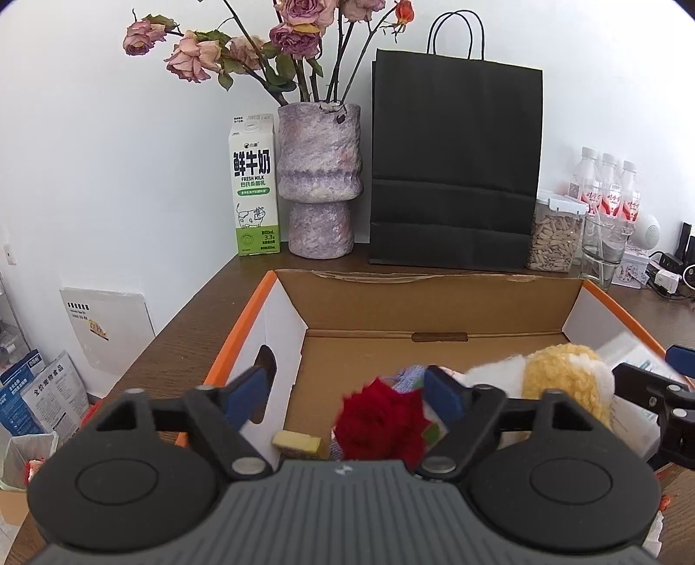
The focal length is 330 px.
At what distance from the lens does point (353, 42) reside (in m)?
0.43

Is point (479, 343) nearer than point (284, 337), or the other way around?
point (284, 337)

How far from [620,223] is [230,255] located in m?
0.81

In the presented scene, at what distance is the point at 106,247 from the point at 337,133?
681mm

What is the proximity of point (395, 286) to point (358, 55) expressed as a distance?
1.351ft

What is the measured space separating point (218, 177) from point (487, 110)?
0.49 meters

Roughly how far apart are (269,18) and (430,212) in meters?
0.46

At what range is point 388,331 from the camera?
1.049 ft

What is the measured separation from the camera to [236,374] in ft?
0.60

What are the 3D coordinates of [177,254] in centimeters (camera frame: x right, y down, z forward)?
(-38.3, -8.3, 66.7)

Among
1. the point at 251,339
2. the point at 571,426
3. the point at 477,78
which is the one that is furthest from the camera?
the point at 477,78

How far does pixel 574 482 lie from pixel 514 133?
47.6 cm

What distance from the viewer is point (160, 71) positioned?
1.565ft

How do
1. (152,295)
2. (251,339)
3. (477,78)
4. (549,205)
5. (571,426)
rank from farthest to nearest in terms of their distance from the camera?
1. (152,295)
2. (549,205)
3. (477,78)
4. (251,339)
5. (571,426)

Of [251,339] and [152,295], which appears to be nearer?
[251,339]

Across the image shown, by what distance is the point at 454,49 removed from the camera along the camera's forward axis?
41.1 centimetres

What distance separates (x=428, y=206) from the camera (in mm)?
454

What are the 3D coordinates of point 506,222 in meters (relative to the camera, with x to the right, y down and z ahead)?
(0.246, -0.104, 0.446)

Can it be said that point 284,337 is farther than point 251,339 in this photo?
Yes

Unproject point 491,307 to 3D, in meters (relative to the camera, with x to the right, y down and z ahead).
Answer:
(0.147, 0.016, 0.302)

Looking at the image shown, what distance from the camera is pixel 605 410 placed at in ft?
0.38

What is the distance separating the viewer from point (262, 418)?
7.58 inches

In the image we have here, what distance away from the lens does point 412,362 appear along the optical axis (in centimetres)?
28.7
